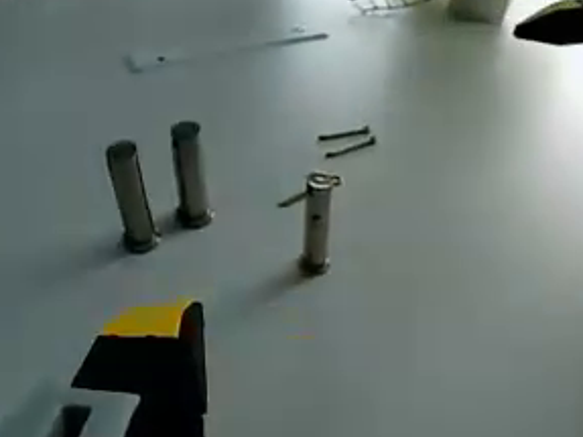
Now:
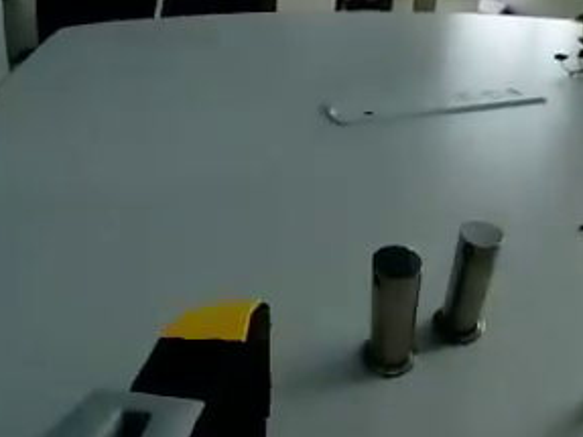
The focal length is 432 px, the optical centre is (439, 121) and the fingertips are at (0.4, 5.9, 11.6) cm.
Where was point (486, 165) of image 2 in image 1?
[253, 93]
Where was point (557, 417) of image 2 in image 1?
[261, 284]
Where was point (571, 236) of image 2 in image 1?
[311, 145]
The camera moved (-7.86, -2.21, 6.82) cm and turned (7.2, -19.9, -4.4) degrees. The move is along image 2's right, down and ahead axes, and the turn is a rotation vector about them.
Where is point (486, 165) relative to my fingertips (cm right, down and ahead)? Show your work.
Match in image 1: (253, 93)
Lens distortion: too large to triangulate
Depth by eye ~ 37.6 cm
Right of the camera = (x - centre x) * depth / focal length = (486 - 439) * 37.6 / 432 = 4.1 cm
Down from the camera = (y - centre y) * depth / focal length = (165 - 121) * 37.6 / 432 = 3.8 cm
From the fingertips = (right, down, depth) - fingertips = (4.1, 3.8, 37.6) - (0.4, 5.9, 11.6) = (3.7, -2.1, 26.0) cm
If I closed now, would that point be between the fingertips? no
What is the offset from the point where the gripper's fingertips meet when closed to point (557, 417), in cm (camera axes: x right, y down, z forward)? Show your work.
Match in image 1: (261, 284)
Lens distortion: too large to triangulate
Depth by eye ~ 15.6 cm
Right of the camera ~ 5.3 cm
Down from the camera ~ 13.4 cm
From the fingertips = (right, down, depth) - fingertips = (5.3, 13.4, 15.6) - (0.4, 5.9, 11.6) = (4.9, 7.5, 4.0) cm
If I closed now, would that point be between the fingertips? no
